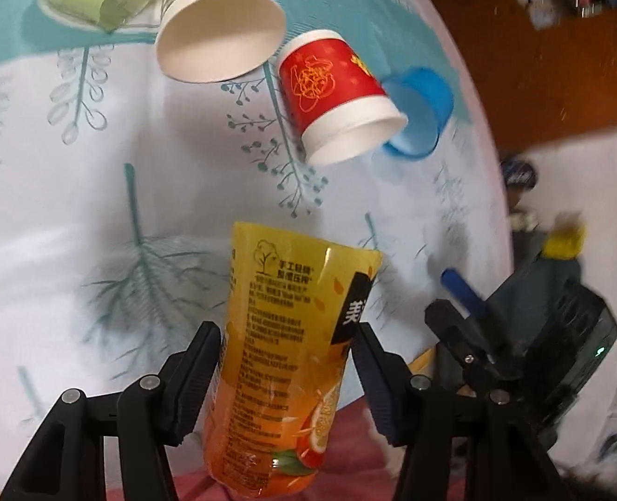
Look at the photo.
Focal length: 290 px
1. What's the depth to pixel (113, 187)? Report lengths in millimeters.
139
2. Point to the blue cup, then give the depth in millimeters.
(422, 94), 223 mm
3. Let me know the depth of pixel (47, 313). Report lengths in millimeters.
109
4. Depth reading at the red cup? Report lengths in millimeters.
171
